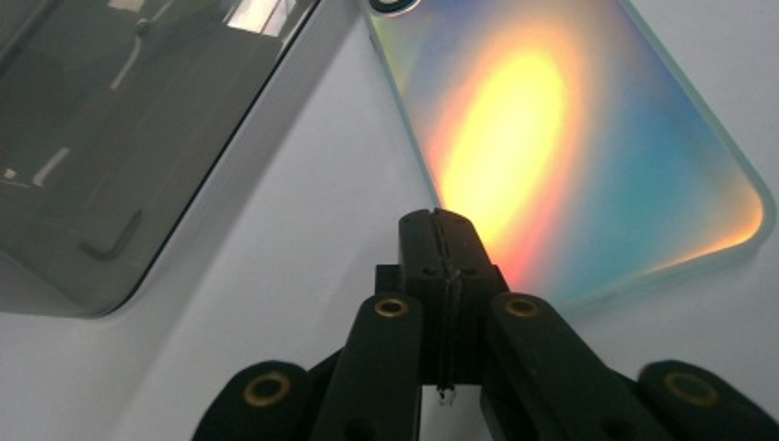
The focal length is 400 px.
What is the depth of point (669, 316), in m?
0.097
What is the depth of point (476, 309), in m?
0.072
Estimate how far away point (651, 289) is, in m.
0.100
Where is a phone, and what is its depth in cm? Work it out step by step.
Location: (579, 155)
Opposite edges: (429, 176), (681, 74)
Span in the image = √((681 - 429)² + (176 - 74)²) = 272 px
Actual span ≈ 8.0 cm
Depth = focal length · actual span / span in the image = 400 · 8.0 / 272 = 11.8 cm
